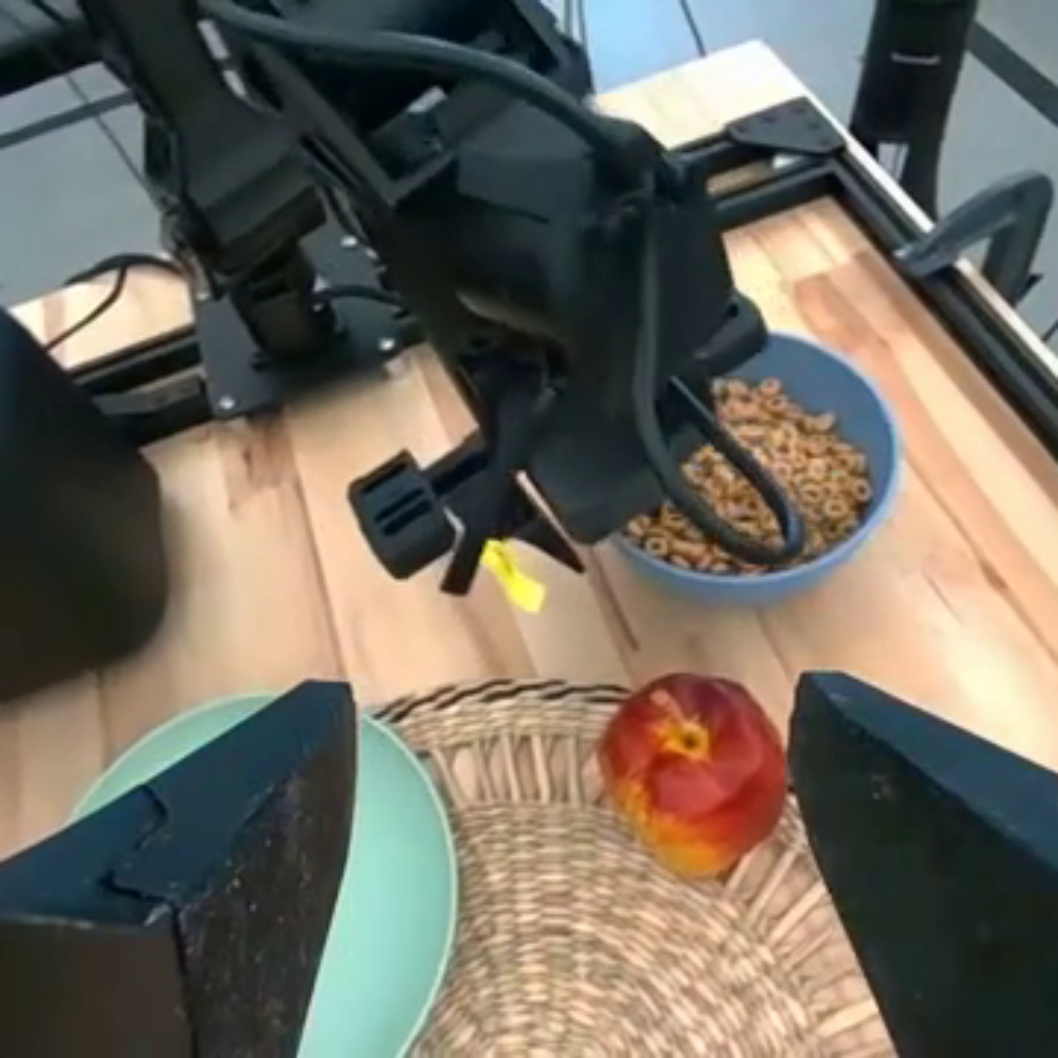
deeper object, the bowl at (x=818, y=377) vs the apple at (x=689, y=753): The bowl.
object width the apple at (x=689, y=753): 0.067 meters.
the round woven wicker placemat at (x=615, y=959) observed depth: 0.404 meters.
